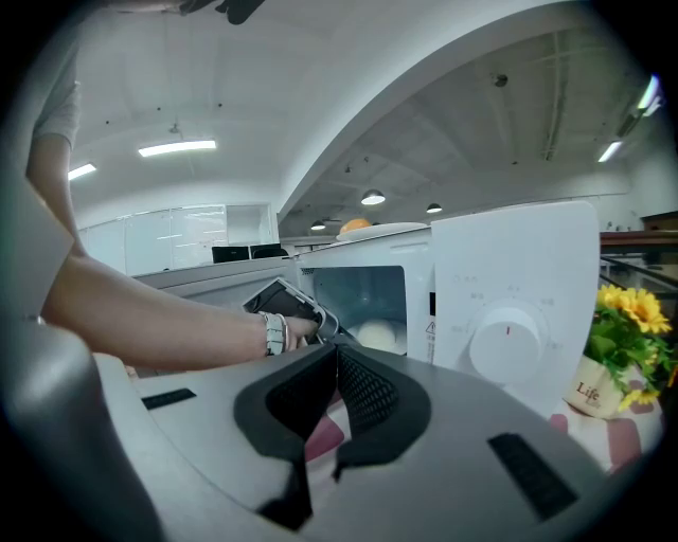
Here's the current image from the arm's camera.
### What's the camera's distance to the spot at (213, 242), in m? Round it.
about 2.71 m

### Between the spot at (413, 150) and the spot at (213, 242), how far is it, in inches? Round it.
about 183 in

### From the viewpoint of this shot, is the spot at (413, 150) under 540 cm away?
yes

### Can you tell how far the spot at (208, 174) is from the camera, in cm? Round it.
about 243 cm

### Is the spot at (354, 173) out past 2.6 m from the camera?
yes

